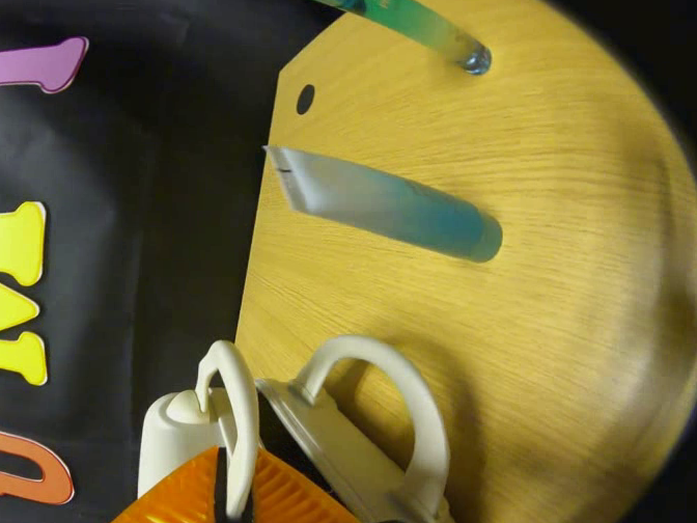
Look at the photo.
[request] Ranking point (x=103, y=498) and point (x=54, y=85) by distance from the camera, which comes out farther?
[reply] point (x=103, y=498)
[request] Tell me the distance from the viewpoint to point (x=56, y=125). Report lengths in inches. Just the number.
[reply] 13.6
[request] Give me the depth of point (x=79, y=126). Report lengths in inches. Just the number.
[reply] 14.7
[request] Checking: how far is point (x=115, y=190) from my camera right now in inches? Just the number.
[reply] 16.7
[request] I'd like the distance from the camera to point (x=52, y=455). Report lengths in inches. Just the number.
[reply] 13.6
